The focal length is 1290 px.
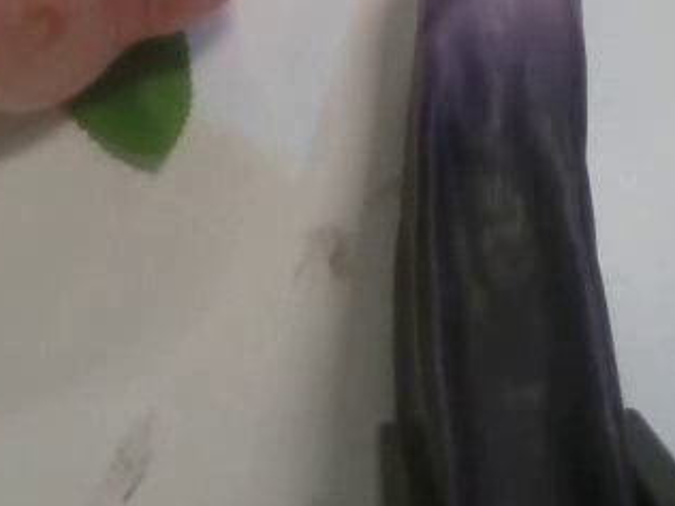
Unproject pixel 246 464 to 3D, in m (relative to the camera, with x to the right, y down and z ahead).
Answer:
(-0.017, 0.039, 0.235)

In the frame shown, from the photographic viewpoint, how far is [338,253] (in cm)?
24.7

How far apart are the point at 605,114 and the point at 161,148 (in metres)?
0.088

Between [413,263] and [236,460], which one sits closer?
[413,263]

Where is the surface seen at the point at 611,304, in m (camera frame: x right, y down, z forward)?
(0.052, 0.010, 0.250)

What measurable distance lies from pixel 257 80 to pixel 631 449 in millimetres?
118

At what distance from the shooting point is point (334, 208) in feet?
0.819

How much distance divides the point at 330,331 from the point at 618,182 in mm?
65

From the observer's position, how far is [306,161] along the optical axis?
0.825 feet

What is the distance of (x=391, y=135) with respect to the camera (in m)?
0.255

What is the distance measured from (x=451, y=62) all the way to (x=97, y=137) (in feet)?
0.263

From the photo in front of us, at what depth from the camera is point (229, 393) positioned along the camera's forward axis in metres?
0.238

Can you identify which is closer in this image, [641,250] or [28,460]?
[28,460]

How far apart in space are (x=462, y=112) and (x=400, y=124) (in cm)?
6.2

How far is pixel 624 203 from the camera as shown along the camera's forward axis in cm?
25.6

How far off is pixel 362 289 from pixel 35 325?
0.062 meters

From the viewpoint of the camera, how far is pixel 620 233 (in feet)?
0.835

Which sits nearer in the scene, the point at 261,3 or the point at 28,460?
the point at 28,460

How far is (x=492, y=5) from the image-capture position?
7.97 inches

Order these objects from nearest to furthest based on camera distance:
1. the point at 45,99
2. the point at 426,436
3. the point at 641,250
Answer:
the point at 426,436 < the point at 45,99 < the point at 641,250

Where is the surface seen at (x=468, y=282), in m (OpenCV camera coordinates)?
(0.018, 0.004, 0.179)

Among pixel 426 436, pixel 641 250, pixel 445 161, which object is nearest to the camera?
pixel 426 436

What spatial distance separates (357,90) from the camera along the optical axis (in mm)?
256
